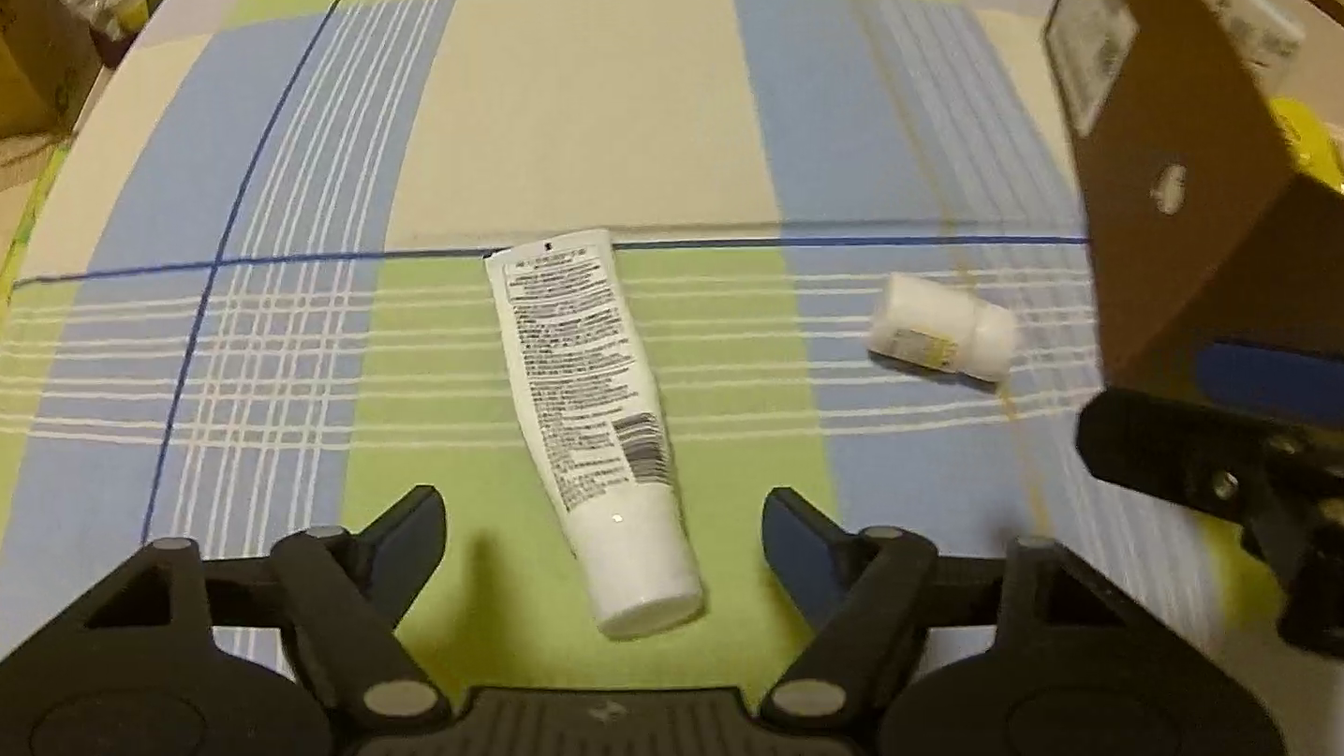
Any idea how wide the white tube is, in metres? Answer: 0.038
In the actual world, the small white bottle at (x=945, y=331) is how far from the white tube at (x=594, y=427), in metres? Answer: 0.114
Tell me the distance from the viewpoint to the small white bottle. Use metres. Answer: 0.203
